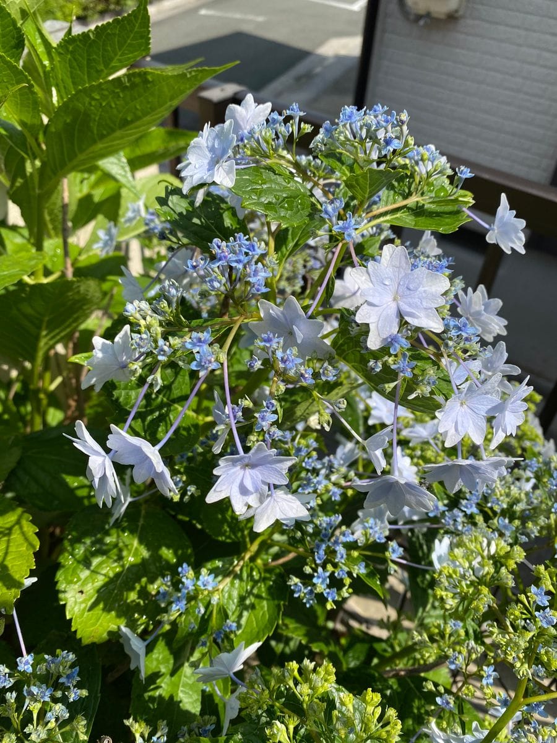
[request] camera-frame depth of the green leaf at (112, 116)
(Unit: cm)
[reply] The camera is 50.3 cm from the green leaf at (112, 116).
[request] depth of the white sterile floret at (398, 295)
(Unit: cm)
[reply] The camera is 39.6 cm from the white sterile floret at (398, 295).
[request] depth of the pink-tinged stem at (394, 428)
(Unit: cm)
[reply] The camera is 41.2 cm from the pink-tinged stem at (394, 428).
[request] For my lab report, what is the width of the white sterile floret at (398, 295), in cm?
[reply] Something like 4.4 cm.
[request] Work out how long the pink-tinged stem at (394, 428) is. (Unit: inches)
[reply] Maybe 2.0 in.
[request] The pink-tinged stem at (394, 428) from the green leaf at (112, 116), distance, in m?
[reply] ~0.246 m
